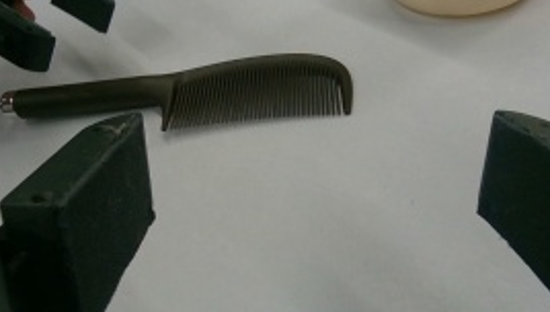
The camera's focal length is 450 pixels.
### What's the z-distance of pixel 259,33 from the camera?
0.304 metres

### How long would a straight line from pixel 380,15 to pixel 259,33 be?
0.082 metres

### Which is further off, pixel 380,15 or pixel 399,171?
pixel 380,15

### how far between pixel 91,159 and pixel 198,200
0.139 metres

